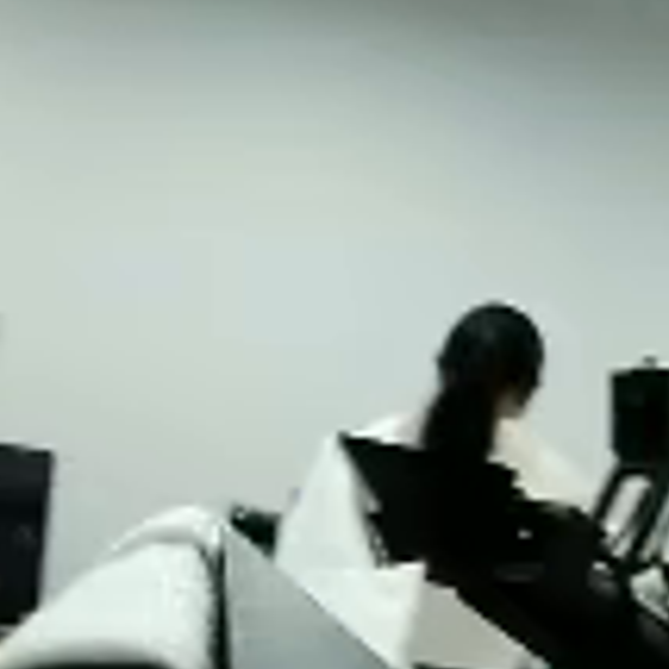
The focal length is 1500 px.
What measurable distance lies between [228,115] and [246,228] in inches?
14.87

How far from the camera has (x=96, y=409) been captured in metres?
4.917

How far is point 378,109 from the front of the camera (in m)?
4.901

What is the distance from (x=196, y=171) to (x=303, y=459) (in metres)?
1.006

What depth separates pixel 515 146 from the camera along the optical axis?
4872 mm

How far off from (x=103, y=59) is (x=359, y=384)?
138.0 cm

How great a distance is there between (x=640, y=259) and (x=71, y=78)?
6.380 feet

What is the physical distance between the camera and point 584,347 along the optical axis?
4.824 meters

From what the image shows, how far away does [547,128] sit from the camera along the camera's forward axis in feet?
15.980

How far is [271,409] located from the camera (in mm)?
4877

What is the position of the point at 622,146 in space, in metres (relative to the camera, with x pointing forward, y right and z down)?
(4.857, 0.904, -0.593)

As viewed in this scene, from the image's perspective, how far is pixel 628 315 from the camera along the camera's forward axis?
4.823 m

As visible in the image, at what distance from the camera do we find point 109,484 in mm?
4898

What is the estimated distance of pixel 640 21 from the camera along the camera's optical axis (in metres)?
4.871

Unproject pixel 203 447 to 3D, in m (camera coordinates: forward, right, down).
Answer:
(4.885, -0.428, 0.368)

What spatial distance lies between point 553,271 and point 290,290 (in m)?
0.835

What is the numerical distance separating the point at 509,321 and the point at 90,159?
2673 millimetres

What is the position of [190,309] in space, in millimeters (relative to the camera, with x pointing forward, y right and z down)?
(4912, -471, -82)
